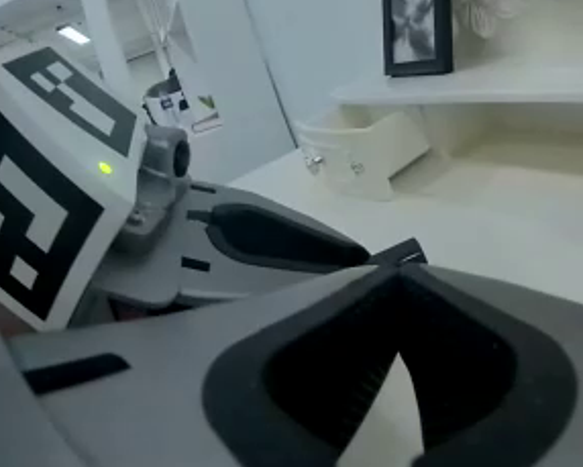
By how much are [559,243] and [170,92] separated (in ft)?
7.926

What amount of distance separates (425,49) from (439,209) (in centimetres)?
18.6

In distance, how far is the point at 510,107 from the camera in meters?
0.266

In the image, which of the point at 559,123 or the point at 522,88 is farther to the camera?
the point at 559,123

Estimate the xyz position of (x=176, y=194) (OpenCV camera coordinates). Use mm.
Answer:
(-57, -17, 160)

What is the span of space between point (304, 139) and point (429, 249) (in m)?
0.201

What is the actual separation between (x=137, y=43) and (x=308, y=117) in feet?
11.624

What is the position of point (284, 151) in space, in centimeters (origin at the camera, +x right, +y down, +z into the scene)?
(-4.0, -34.3, 133.2)

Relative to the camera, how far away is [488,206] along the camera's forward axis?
8.56 inches

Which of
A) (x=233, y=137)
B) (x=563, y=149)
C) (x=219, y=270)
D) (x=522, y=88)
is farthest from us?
(x=233, y=137)

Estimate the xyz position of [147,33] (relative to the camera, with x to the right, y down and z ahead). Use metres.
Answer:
(-1.965, -2.254, 3.371)

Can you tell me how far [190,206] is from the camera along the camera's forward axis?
0.168m

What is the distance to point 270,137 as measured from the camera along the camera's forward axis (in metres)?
1.282

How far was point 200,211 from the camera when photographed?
16.8cm

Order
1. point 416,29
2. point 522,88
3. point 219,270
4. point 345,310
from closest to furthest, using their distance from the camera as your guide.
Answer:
1. point 345,310
2. point 219,270
3. point 522,88
4. point 416,29

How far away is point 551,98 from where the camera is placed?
0.140 meters

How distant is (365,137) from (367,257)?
128 millimetres

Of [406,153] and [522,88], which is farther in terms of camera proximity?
[406,153]

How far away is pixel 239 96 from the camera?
1175 millimetres

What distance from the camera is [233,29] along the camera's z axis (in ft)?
3.459

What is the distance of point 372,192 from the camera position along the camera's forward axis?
11.79 inches

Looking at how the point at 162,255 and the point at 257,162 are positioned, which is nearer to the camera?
the point at 162,255

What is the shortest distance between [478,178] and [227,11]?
1.185m
